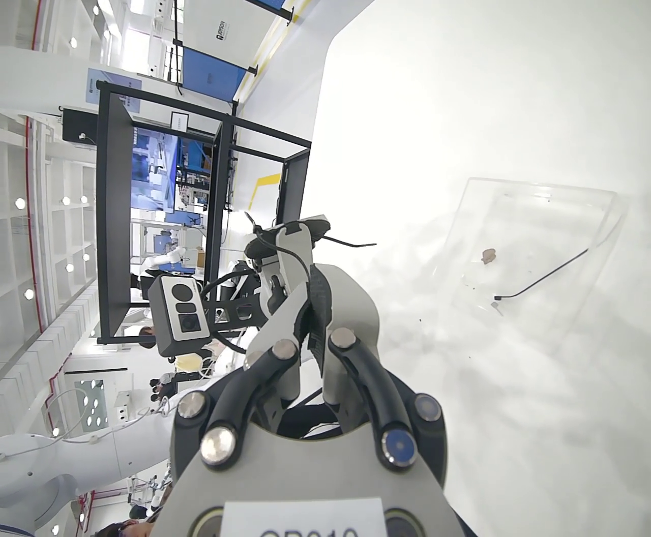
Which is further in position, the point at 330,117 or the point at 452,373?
the point at 330,117

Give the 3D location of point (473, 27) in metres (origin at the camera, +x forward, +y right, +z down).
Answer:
(0.236, 0.155, -0.242)

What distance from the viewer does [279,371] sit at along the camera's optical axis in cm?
7.8

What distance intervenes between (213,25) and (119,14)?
9.272 ft

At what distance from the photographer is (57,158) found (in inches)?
127.24

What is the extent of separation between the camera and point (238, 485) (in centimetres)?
5.0

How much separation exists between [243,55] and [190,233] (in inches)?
77.26

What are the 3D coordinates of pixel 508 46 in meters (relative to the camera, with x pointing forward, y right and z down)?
(0.207, 0.168, -0.195)

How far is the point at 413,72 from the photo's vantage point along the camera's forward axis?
30.3cm

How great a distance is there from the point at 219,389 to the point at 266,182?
101.60 inches

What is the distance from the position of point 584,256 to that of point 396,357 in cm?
21.1

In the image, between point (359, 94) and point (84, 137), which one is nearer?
point (359, 94)

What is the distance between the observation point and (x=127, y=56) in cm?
348.2

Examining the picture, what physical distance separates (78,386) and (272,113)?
4843 millimetres

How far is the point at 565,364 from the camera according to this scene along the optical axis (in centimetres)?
16.7

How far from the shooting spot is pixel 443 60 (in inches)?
10.47

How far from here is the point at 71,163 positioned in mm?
3454

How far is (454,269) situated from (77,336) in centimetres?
543.1

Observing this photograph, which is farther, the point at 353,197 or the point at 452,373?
the point at 353,197

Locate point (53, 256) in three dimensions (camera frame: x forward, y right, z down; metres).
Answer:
(3.451, -4.077, -0.056)

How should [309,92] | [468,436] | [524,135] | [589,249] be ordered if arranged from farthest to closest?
1. [309,92]
2. [468,436]
3. [524,135]
4. [589,249]

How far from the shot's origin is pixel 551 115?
180 millimetres

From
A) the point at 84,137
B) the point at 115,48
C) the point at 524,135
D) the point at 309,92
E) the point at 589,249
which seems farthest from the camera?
the point at 115,48
